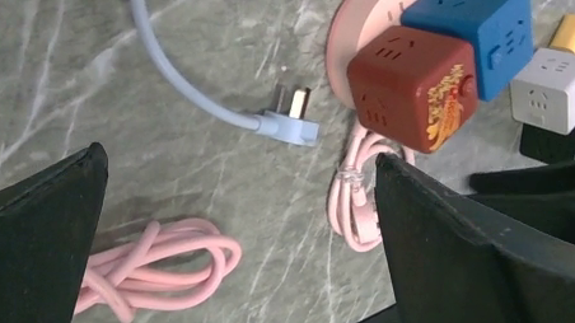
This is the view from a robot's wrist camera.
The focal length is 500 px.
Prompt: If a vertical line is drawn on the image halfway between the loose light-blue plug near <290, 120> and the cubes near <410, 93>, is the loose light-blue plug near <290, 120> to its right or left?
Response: left

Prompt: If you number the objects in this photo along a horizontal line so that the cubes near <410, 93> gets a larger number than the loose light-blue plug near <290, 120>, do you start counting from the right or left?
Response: left

